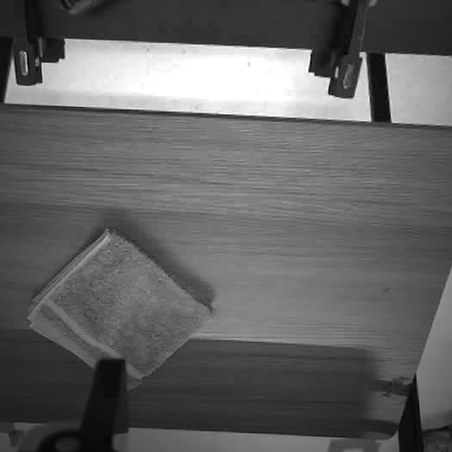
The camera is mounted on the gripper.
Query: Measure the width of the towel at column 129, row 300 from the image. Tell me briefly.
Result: I'd put it at 16.6 centimeters.
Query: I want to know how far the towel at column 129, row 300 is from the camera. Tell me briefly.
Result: 72.5 centimeters or so.
